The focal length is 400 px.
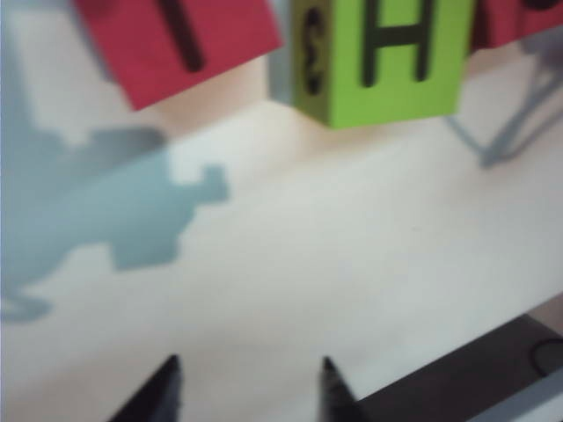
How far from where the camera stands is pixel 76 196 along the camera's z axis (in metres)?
0.172

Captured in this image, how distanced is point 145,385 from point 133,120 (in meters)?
0.118

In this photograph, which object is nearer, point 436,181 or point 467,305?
point 436,181

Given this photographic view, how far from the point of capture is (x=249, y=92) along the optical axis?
17.6cm

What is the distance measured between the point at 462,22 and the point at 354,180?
0.089 metres

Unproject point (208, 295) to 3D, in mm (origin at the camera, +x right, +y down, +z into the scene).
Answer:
(-42, 44, 209)

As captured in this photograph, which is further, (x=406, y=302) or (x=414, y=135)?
(x=406, y=302)

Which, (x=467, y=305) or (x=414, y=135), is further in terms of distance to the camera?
(x=467, y=305)

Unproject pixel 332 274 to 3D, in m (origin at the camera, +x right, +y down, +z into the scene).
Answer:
(0.025, 0.036, 0.227)

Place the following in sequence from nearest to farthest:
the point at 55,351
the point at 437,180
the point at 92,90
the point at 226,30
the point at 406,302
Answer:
the point at 226,30 → the point at 92,90 → the point at 55,351 → the point at 437,180 → the point at 406,302

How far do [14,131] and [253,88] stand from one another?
0.096 metres

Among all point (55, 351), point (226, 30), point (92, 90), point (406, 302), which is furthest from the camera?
point (406, 302)

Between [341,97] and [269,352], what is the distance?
160 mm

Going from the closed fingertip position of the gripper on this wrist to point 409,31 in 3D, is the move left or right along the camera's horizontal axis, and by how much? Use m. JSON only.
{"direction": "right", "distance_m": 0.049}

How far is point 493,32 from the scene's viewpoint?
142 mm

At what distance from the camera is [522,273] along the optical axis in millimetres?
271

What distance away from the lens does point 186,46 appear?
0.117 meters

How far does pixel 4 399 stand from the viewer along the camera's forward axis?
198mm

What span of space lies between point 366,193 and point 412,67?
8.4 cm

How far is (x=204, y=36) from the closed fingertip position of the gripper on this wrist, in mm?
93

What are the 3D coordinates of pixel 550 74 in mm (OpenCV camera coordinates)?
(141, -75, 216)

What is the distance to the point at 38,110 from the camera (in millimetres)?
156

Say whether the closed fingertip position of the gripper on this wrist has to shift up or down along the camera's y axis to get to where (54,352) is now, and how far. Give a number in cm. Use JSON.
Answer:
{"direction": "down", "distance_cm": 3.1}

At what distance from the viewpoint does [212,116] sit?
6.90 inches

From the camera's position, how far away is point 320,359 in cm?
24.9

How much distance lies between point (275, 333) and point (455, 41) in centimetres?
17.2

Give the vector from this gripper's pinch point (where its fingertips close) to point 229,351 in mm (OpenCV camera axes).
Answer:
(-25, 41, 131)
